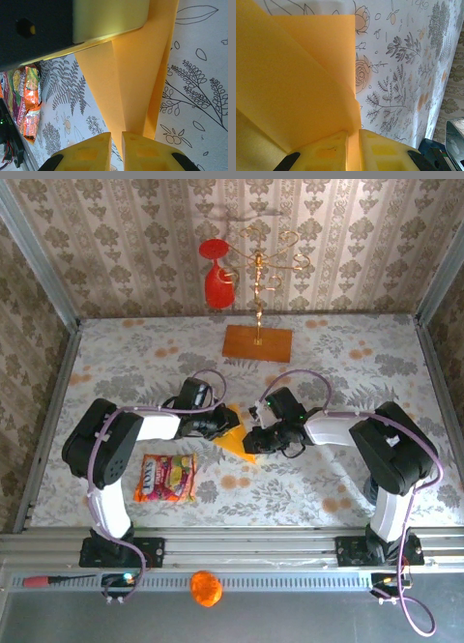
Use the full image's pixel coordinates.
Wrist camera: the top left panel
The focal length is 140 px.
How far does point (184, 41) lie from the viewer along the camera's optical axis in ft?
0.240

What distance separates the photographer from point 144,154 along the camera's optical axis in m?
0.069

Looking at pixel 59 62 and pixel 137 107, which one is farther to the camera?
pixel 59 62

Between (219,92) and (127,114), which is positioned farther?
(127,114)

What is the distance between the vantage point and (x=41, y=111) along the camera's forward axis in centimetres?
21.0

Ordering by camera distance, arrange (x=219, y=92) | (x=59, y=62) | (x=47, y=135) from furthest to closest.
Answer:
1. (x=47, y=135)
2. (x=59, y=62)
3. (x=219, y=92)

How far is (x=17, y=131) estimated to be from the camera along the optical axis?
12.55 inches

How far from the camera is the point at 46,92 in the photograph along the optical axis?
0.628 ft

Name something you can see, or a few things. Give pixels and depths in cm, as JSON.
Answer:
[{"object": "folded layers", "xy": [135, 78], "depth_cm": 8.4}, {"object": "packet", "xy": [26, 99], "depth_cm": 17.6}]

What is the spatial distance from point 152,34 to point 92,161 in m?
0.069

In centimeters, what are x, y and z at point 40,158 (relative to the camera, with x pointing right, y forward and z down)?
(-12.7, 23.4, 12.4)

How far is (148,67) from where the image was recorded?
0.079 metres

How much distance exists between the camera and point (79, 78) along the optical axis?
0.453 feet

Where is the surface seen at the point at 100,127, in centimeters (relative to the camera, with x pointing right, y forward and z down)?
(-1.3, 12.4, 3.7)

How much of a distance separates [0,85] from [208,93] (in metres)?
0.323

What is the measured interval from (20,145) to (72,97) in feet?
0.819

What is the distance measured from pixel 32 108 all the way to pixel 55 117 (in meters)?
0.034

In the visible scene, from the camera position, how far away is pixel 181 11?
0.073 m
